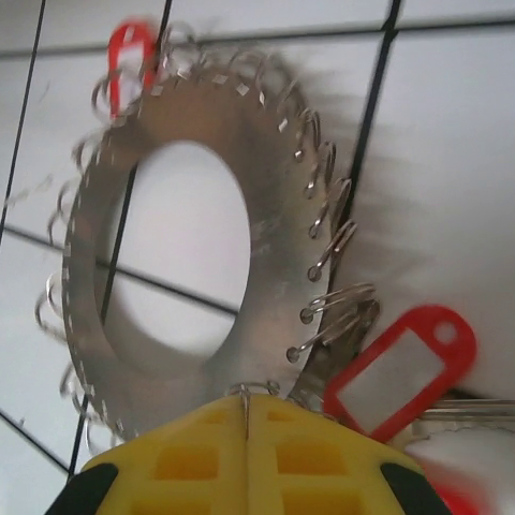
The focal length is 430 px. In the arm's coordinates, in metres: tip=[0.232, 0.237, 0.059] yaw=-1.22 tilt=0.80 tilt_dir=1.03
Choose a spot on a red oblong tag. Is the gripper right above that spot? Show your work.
Red oblong tag: pixel (399, 370)
Going straight down, the gripper lands at: (320, 390)
Error right in the picture ≈ 0.021 m
Error up in the picture ≈ 0.006 m
Picture right, in the arm's axes = (cos(yaw), sin(yaw)) = (cos(-1.22), sin(-1.22)) = (0.344, -0.939)
Picture up, in the arm's axes = (-sin(yaw), cos(yaw)) = (0.939, 0.344)
Move = error right * picture right + error up * picture up = 0.021 * (0.344, -0.939) + 0.006 * (0.939, 0.344) = (0.013, -0.018) m
New position = tip + move = (0.232, 0.237) + (0.013, -0.018) = (0.245, 0.219) m
Length of the move = sqrt(0.013^2 + (-0.018)^2) = 0.022 m
Lined up (within 0.02 m)? 0.022 >= 0.02, so no
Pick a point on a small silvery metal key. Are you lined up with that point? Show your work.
Small silvery metal key: pixel (485, 412)
Going straight down, the gripper lands at: (320, 390)
Error right in the picture ≈ 0.042 m
Error up in the picture ≈ -0.004 m
Picture right, in the arm's axes = (cos(yaw), sin(yaw)) = (cos(-1.22), sin(-1.22)) = (0.344, -0.939)
Picture up, in the arm's axes = (-sin(yaw), cos(yaw)) = (0.939, 0.344)
Move = error right * picture right + error up * picture up = 0.042 * (0.344, -0.939) + (-0.004) * (0.939, 0.344) = (0.011, -0.041) m
New position = tip + move = (0.232, 0.237) + (0.011, -0.041) = (0.243, 0.196) m
Length of the move = sqrt(0.011^2 + (-0.041)^2) = 0.042 m
Lined up (within 0.02 m)? 0.042 >= 0.02, so no
